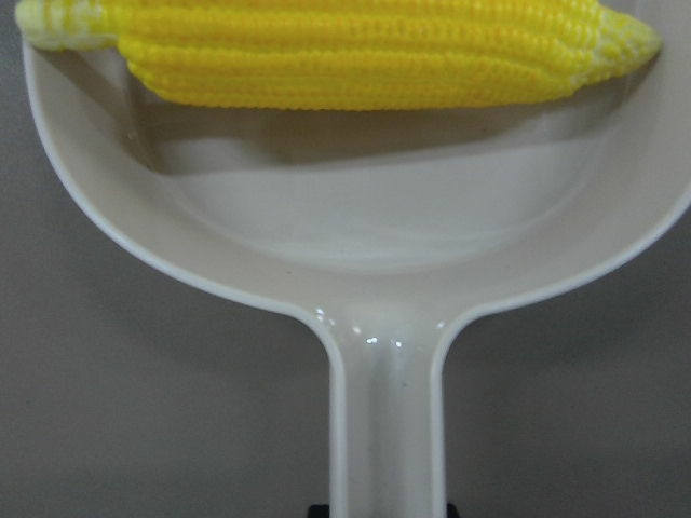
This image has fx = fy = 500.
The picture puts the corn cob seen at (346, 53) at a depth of 14.9 cm.
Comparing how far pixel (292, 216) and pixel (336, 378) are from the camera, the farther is pixel (292, 216).
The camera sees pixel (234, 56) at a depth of 14.6 cm.
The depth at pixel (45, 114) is 14.5 cm.
